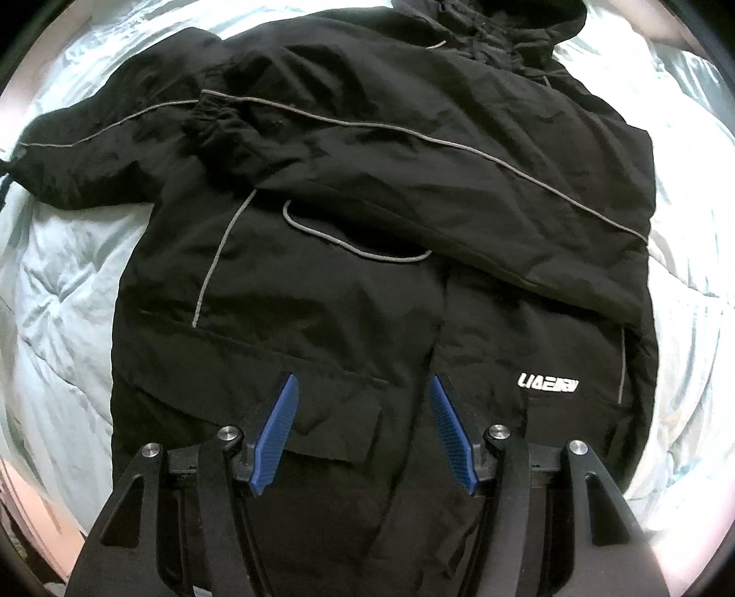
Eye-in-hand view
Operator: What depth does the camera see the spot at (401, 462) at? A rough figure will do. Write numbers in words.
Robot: sixteen centimetres
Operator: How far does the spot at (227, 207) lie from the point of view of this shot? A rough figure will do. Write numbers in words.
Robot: eighteen centimetres
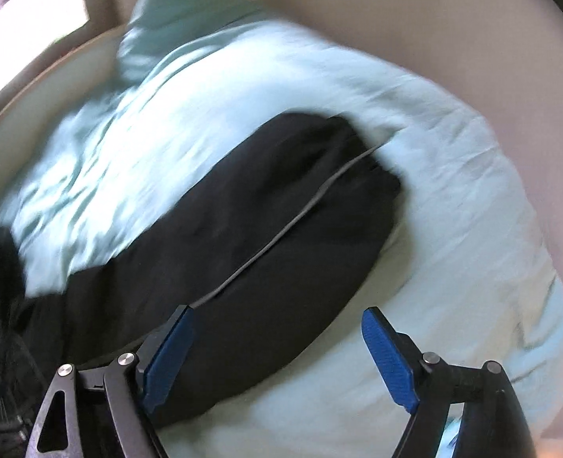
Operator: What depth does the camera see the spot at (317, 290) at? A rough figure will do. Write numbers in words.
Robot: fifteen centimetres
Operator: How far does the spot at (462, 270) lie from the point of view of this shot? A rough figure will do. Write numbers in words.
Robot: fourteen centimetres
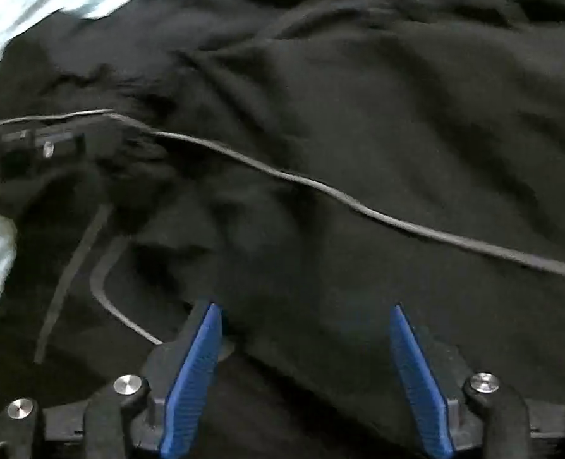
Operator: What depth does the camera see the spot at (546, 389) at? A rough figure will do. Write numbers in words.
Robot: eleven centimetres
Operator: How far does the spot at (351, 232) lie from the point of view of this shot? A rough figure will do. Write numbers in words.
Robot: sixteen centimetres
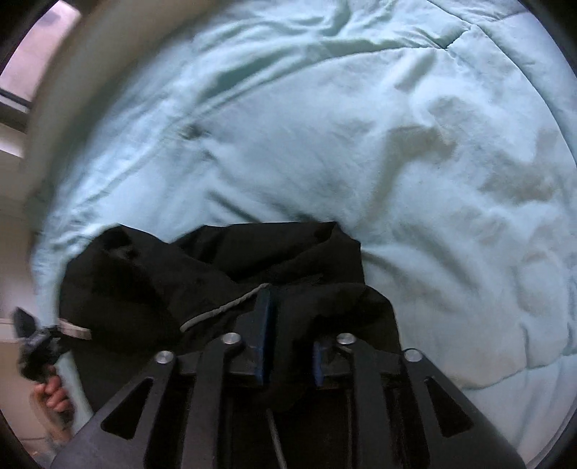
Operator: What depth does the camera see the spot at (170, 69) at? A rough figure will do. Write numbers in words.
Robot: twenty-six centimetres
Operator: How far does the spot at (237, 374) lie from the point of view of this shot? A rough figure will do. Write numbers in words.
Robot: six centimetres
